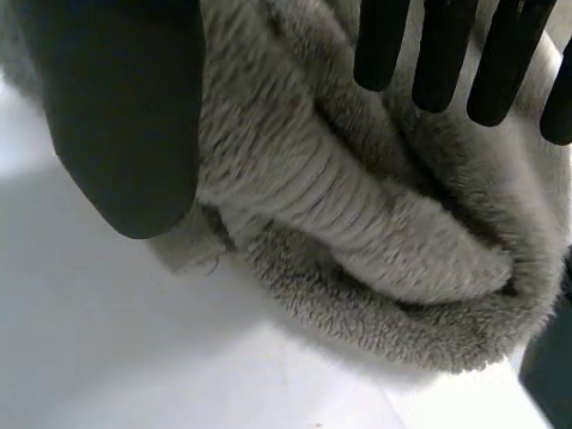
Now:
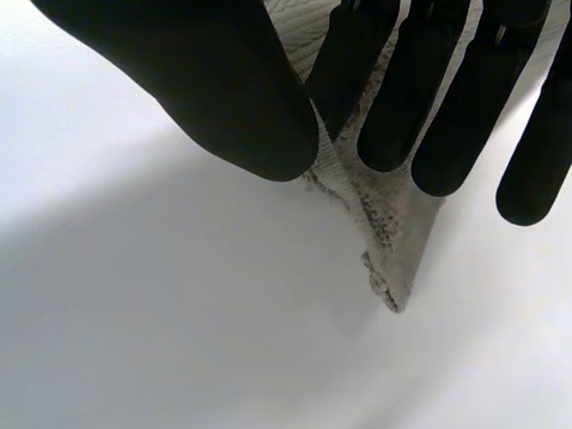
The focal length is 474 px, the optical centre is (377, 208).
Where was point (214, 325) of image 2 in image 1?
out of view
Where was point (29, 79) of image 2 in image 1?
out of view
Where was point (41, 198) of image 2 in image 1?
out of view
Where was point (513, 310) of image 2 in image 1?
out of view
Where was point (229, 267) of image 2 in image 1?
out of view
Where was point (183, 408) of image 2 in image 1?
out of view
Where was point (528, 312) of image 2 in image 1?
out of view
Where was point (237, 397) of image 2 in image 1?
out of view
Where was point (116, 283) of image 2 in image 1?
out of view
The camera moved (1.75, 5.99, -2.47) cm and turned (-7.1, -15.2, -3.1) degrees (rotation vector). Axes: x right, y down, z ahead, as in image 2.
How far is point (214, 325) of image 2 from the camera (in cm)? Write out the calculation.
In image 1: out of view, so can't triangulate
Depth by eye ≈ 15.0 cm
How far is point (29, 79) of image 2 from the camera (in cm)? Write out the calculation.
In image 1: out of view, so can't triangulate
Depth by eye ≈ 14.3 cm
